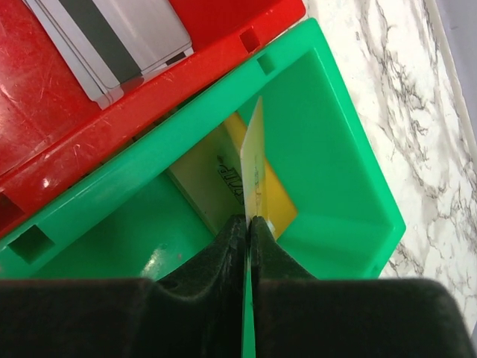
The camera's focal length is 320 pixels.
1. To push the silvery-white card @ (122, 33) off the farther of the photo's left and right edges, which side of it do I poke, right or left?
left
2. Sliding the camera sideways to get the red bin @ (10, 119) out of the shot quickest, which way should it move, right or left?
right
